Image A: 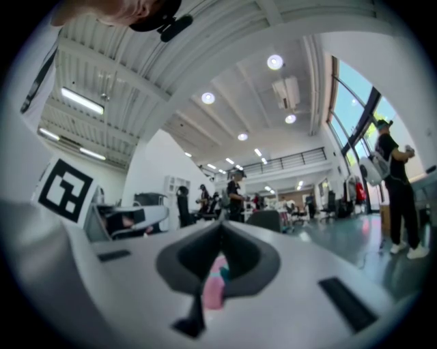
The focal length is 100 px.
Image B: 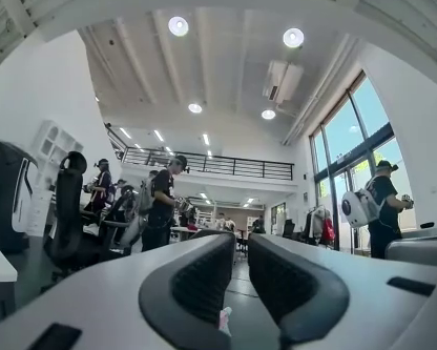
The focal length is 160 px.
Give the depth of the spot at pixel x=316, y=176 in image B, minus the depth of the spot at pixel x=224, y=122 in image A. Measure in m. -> -1.66 metres
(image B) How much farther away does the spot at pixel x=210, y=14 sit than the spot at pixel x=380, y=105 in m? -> 1.16 metres
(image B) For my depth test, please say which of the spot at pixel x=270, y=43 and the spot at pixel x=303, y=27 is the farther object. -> The spot at pixel x=270, y=43
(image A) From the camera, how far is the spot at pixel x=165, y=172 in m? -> 3.31 metres
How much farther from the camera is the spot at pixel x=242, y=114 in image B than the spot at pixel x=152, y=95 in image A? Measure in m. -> 6.02 metres
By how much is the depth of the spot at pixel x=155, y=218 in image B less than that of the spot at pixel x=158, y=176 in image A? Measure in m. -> 1.30 metres
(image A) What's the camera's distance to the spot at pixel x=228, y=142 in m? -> 8.23 metres
